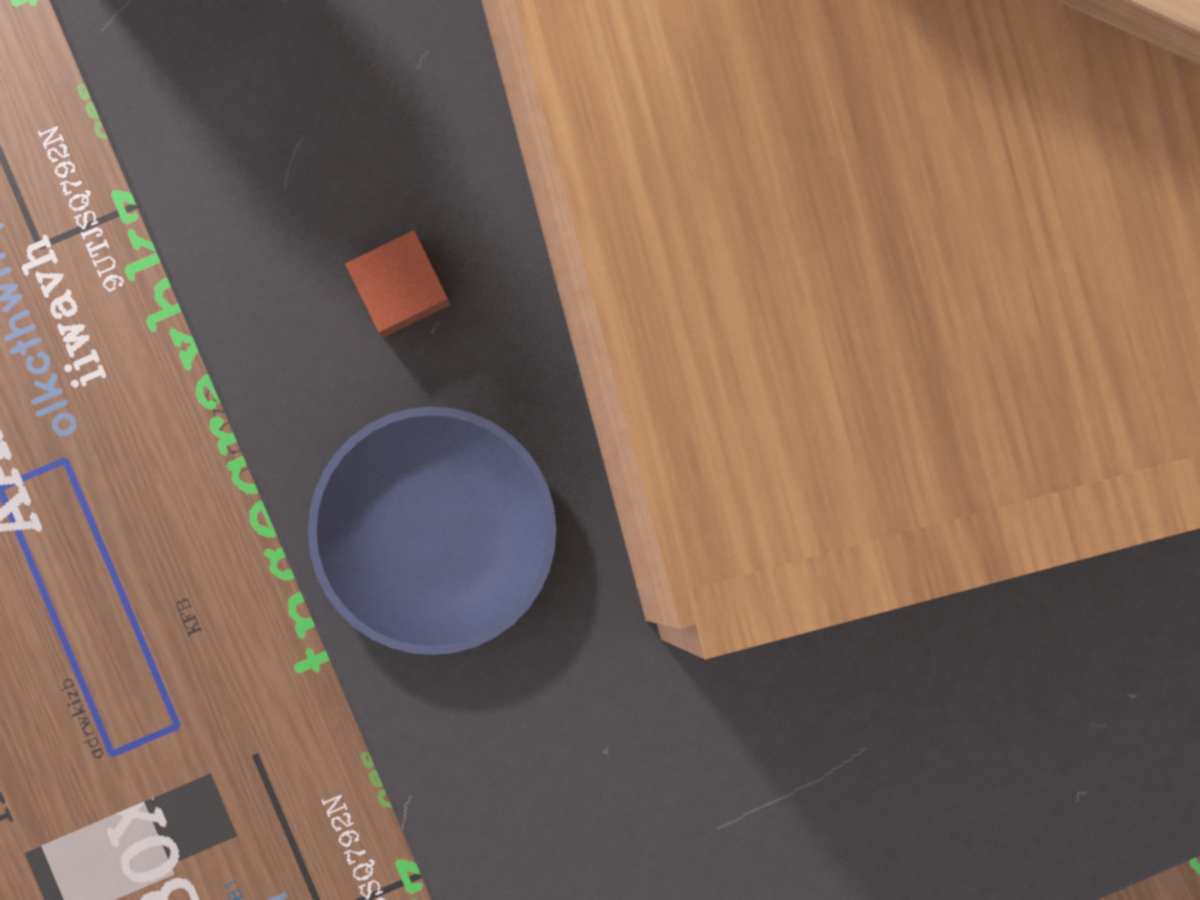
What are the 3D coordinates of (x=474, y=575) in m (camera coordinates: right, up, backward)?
(-0.044, -0.044, -1.322)

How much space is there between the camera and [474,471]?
1323 millimetres

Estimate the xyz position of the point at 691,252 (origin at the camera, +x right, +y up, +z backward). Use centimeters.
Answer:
(2.0, 4.3, -82.1)

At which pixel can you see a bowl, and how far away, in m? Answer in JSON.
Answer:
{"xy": [431, 530], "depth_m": 1.323}

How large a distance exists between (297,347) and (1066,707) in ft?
0.981

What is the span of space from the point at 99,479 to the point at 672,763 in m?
0.779

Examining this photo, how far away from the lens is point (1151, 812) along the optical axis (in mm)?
1324

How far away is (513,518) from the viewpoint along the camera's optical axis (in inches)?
51.99

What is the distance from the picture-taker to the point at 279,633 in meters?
2.035

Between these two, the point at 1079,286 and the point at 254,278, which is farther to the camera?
the point at 254,278

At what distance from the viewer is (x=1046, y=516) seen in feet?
2.683

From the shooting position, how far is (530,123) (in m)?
1.011

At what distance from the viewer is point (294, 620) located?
203.5 cm

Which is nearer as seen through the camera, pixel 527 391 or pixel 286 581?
pixel 527 391

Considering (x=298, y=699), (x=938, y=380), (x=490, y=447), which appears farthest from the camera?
(x=298, y=699)

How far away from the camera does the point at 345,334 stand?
133.0 cm

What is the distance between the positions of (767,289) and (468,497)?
51.3cm

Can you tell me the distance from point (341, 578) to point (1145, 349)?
53.8 centimetres
